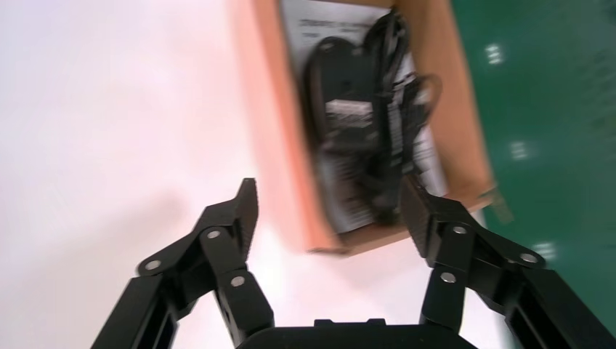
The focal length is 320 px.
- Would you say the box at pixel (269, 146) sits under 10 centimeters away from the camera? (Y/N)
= N.
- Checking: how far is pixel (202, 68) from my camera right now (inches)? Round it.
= 11
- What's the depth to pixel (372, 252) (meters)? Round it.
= 0.34
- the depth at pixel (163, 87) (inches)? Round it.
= 11
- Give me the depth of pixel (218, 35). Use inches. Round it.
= 12
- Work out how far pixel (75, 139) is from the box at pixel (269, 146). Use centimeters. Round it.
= 15
